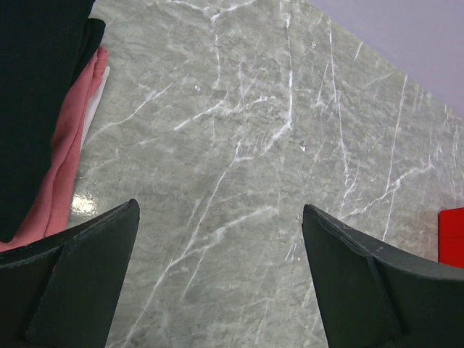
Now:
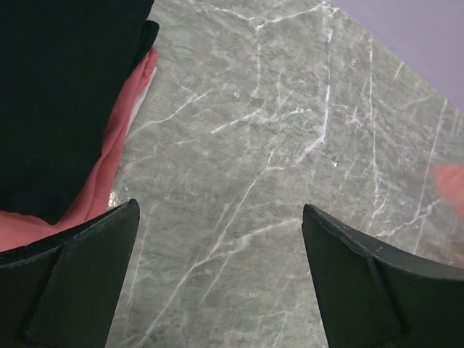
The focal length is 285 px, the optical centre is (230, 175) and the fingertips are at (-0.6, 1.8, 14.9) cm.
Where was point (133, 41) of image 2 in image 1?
[75, 42]
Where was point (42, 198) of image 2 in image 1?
out of view
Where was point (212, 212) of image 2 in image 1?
[183, 209]
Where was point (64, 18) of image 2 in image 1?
out of view
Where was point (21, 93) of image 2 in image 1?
out of view
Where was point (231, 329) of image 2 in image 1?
[214, 322]
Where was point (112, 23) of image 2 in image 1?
[48, 24]
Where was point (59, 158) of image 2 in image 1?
[1, 172]
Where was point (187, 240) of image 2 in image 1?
[159, 240]
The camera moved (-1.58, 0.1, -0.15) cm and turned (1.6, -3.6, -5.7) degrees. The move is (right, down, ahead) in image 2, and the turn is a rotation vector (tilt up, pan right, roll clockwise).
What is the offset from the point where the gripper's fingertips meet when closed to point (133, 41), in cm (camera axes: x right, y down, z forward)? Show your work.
Match in image 1: (75, 42)
Lens distortion: small
Corrected for the turn = (75, 42) rotated by (-1.6, 3.6, 5.7) degrees = (112, 42)
Disparity in x = 112 - 133 = -21 px
Pixels from centre = 112 - 230 = -118 px
Depth = (focal length * move right - pixels from centre * move ahead) / disparity = (285 * (-1.58) - (-118) * (-0.15)) / (-21) = (-450.3 - 17.7) / (-21) = -468 / (-21) = 22.3 cm
Right of the camera ≈ -7.7 cm
Down from the camera ≈ -10.6 cm
Offset = (right, down, depth) - fingertips = (-7.7, -10.6, 22.3) - (-0.6, 1.8, 14.9) = (-7.1, -12.4, 7.4) cm
Between the fingers? no
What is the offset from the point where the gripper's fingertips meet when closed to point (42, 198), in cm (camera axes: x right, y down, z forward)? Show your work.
Match in image 1: out of view, so can't triangulate
Depth ≈ 17.0 cm
Right of the camera ≈ -11.4 cm
Down from the camera ≈ 1.4 cm
Offset = (right, down, depth) - fingertips = (-11.4, 1.4, 17.0) - (-0.6, 1.8, 14.9) = (-10.8, -0.4, 2.1) cm
Between the fingers? no
